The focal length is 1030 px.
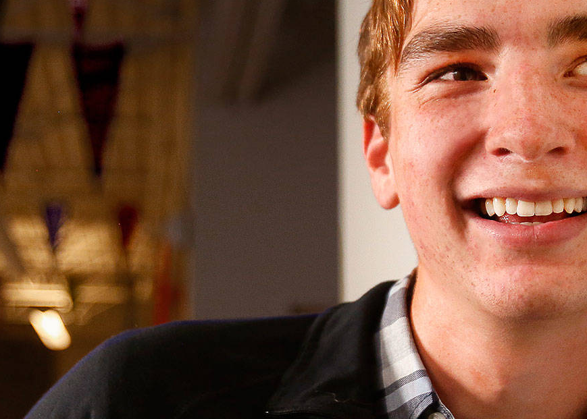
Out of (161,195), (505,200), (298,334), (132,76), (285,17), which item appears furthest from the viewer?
(161,195)

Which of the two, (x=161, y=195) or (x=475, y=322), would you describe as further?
(x=161, y=195)

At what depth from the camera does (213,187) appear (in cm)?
808

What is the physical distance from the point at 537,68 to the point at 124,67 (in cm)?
961

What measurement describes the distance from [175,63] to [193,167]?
231 cm

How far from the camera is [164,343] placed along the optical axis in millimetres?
1101

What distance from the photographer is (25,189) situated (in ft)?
47.8

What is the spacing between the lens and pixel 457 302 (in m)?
1.04

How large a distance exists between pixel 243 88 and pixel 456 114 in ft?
23.2

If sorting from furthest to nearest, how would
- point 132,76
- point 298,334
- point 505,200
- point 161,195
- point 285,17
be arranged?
point 161,195 → point 132,76 → point 285,17 → point 298,334 → point 505,200

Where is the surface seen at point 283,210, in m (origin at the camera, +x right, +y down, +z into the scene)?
(-0.08, 0.01, 8.12)

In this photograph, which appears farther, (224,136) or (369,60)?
(224,136)

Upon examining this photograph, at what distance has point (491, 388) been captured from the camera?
105cm

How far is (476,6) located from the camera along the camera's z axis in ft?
3.44

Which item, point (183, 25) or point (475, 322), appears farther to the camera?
point (183, 25)

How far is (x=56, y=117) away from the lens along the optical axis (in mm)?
10971

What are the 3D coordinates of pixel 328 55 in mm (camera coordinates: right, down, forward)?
(273, -1217, 8255)

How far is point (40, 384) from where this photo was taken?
436 inches

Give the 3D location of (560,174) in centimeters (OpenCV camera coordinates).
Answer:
(24, -3, 97)

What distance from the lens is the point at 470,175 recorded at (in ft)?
3.30

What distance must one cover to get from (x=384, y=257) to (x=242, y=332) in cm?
98

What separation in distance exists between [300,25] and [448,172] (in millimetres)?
7280

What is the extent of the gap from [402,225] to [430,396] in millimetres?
936
